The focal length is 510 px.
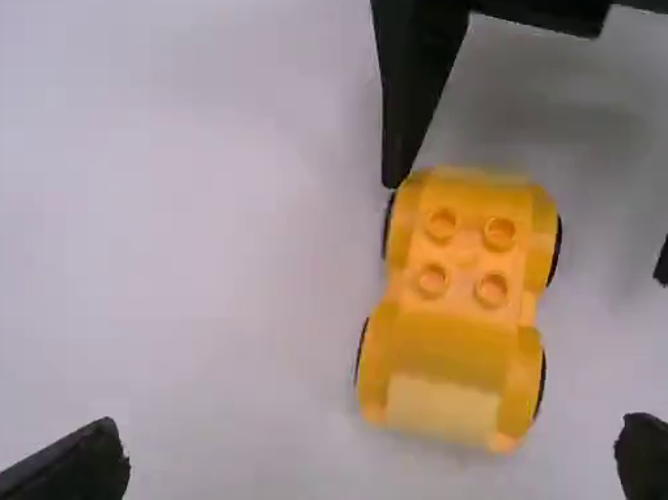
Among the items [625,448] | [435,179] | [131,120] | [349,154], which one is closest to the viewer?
[625,448]

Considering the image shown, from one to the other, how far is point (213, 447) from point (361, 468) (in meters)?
0.054

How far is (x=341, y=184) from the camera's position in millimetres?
215

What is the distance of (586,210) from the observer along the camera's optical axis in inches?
7.65

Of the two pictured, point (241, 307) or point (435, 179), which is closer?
point (435, 179)

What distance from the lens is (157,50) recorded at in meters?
0.257

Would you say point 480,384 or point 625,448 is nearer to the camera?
point 625,448

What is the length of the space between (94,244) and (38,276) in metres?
0.026

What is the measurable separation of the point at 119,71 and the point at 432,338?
0.673 ft

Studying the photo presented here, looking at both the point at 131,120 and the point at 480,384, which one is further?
the point at 131,120

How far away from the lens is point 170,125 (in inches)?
9.42

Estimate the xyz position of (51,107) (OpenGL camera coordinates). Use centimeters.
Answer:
(-13.5, 6.8, -25.5)

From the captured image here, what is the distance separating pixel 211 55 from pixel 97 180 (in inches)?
3.13

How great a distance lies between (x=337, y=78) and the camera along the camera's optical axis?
0.235m

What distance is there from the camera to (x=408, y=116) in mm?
169

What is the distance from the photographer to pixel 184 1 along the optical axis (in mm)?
266

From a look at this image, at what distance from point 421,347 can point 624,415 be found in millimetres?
82

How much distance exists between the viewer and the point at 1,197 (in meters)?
0.240

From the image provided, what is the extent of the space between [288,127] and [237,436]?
0.428ft

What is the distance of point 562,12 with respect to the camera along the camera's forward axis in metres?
0.167

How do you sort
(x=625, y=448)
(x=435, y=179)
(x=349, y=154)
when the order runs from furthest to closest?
(x=349, y=154), (x=435, y=179), (x=625, y=448)

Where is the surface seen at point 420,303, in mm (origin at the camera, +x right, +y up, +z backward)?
(26, -16, -151)

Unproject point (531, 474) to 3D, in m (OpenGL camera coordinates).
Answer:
(0.066, -0.076, -0.165)
